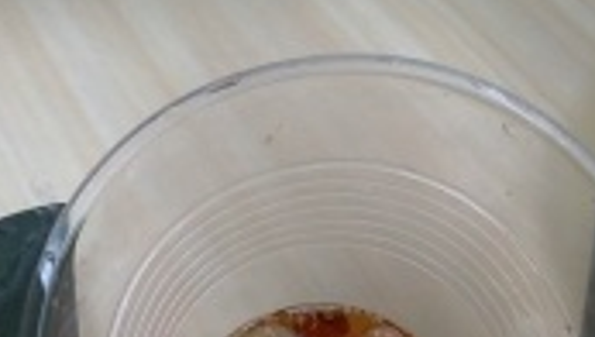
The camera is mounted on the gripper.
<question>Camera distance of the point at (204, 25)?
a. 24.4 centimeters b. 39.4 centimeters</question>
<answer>a</answer>
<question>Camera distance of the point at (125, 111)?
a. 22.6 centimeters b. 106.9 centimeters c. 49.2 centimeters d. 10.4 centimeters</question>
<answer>a</answer>
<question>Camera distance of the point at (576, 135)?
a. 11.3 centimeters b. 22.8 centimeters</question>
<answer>b</answer>
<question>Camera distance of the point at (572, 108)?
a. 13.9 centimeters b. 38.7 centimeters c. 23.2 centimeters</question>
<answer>c</answer>
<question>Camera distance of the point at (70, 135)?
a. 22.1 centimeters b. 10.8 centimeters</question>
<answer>a</answer>
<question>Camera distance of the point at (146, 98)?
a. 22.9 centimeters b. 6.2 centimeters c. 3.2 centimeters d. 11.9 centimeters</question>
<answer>a</answer>
